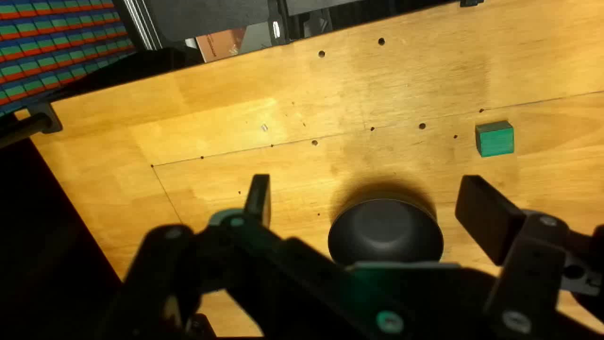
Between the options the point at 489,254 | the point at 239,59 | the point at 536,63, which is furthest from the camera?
the point at 239,59

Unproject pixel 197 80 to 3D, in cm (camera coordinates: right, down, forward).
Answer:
(-16.6, -14.3, 54.3)

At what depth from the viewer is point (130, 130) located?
1.995 ft

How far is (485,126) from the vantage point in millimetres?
488

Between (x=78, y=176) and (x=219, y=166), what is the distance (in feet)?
0.999

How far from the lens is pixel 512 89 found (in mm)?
460

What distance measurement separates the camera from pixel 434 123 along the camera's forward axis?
498 mm

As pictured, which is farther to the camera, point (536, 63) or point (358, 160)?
point (358, 160)

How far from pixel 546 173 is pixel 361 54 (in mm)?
314

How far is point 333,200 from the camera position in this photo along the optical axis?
0.589 m

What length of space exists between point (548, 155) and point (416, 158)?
0.176 m

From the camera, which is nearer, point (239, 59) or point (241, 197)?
point (239, 59)

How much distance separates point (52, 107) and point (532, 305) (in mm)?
752

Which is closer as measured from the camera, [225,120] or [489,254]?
[489,254]

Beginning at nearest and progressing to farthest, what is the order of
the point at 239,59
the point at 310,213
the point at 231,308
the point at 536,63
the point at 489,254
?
the point at 489,254, the point at 536,63, the point at 239,59, the point at 310,213, the point at 231,308

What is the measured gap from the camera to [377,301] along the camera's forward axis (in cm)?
7.2

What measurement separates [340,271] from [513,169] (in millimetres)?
518

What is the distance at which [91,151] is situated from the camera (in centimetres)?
64.5

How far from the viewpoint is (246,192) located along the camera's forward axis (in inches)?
24.42

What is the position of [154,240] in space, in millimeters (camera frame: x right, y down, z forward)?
(-44, 20, 103)

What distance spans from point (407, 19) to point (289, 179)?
0.296 m

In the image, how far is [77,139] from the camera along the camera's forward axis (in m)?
0.639

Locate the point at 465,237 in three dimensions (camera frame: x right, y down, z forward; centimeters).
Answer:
(26.7, 11.0, 56.9)
